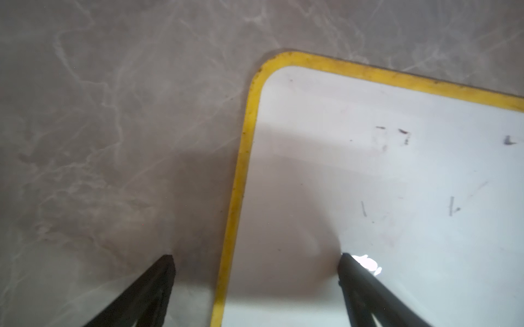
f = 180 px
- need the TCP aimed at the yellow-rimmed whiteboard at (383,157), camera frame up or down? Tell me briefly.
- Shift up, then it points at the yellow-rimmed whiteboard.
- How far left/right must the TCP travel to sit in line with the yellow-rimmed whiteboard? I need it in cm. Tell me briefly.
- 6.5 cm to the right or so.
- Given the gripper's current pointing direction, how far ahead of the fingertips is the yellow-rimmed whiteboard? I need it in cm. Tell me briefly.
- Roughly 2.2 cm ahead of the tips.
